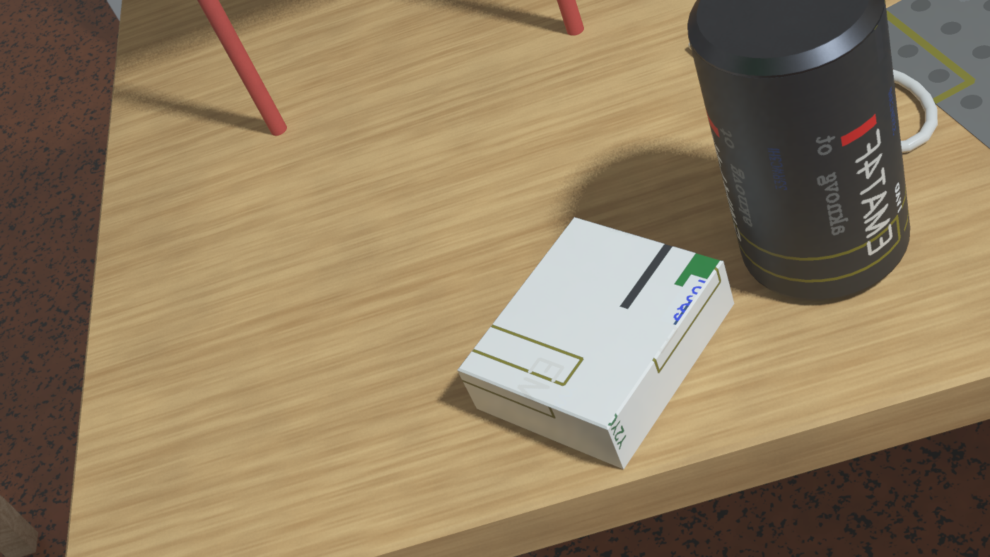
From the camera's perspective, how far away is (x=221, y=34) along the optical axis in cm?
65.3

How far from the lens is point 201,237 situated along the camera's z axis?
664 mm

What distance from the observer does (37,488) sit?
1904 mm

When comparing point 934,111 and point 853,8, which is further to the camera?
point 934,111

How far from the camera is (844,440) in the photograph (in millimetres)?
500

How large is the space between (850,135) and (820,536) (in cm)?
111.7

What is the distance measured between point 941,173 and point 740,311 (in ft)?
0.34

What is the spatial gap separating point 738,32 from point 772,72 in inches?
0.85

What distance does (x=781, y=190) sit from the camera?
0.48 m

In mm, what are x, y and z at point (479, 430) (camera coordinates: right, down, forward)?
(-6, 59, 534)

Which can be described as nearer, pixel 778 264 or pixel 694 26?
pixel 694 26

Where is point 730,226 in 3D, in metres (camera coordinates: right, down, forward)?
(0.098, -0.022, 0.566)

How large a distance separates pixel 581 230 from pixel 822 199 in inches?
4.22

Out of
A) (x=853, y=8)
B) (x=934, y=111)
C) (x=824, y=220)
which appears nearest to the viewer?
(x=853, y=8)

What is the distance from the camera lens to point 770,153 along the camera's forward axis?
0.47 metres

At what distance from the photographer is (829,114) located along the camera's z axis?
454 millimetres

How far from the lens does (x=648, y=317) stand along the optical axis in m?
0.51
